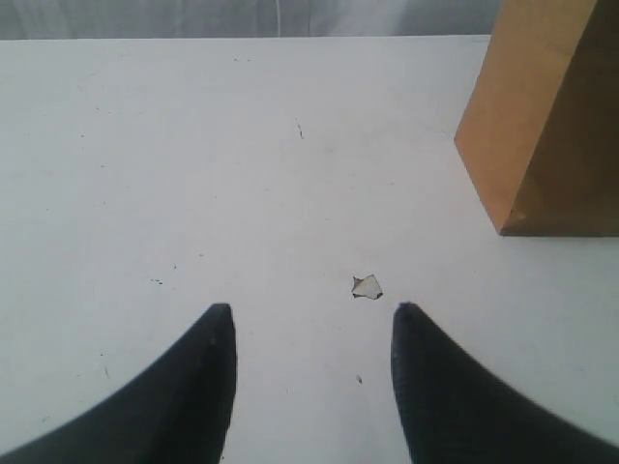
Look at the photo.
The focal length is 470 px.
Quick check: how far is the bag at pixel (551,116) from the point at (402,241)?

Taking depth into account, the bag at pixel (551,116) and the point at (402,241) are 13 cm apart.

How much more distant than the bag at pixel (551,116) is the point at (486,159)?

From the viewpoint, the point at (486,159) is farther than the bag at pixel (551,116) by approximately 9 cm.

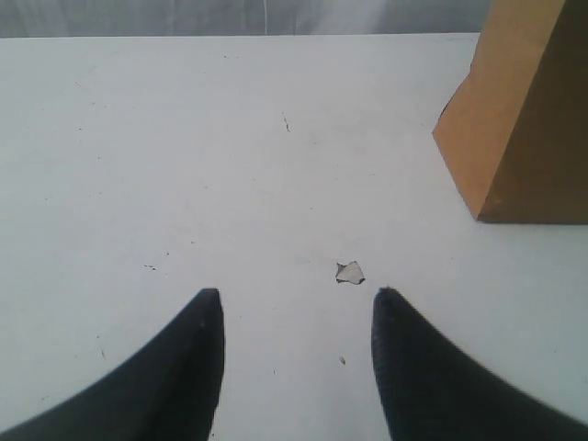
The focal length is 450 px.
Quick check: how far is the small white scrap at pixel (349,272) from the point at (46,241)?

Taking depth into account, the small white scrap at pixel (349,272) and the point at (46,241) are 24 cm apart.

How much more distant than the point at (275,379) is the small white scrap at pixel (349,272)?

From the viewpoint, the small white scrap at pixel (349,272) is farther than the point at (275,379) by approximately 7 cm.

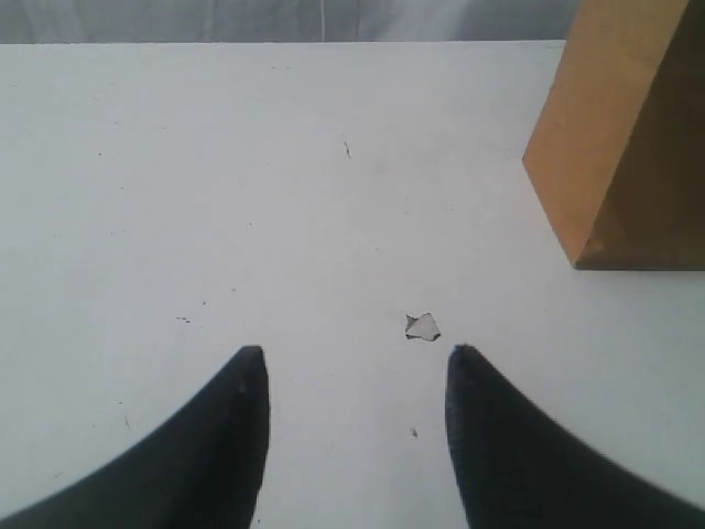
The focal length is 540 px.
Quick check: how far is the point at (150,408) from the small white scrap at pixel (421,327)?

Taking depth into account, the point at (150,408) and the small white scrap at pixel (421,327) are 15 cm apart.

How much more distant than the point at (207,487) is the point at (284,254)?

From the viewpoint, the point at (284,254) is farther than the point at (207,487) by approximately 28 cm.

